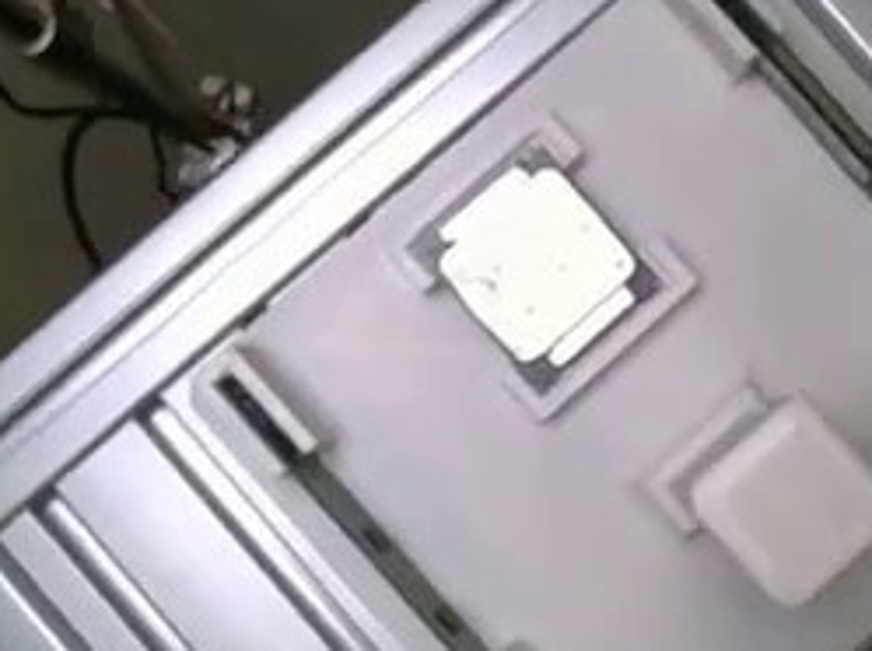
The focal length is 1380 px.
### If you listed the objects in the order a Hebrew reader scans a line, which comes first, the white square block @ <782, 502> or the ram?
The white square block

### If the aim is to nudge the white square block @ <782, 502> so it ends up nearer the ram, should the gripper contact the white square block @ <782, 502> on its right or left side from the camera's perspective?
Right

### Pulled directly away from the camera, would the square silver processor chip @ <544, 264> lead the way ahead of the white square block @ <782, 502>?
Yes

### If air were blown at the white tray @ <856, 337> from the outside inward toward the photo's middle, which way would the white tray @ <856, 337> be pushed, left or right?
Left

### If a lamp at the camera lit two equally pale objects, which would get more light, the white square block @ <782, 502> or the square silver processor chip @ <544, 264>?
The white square block

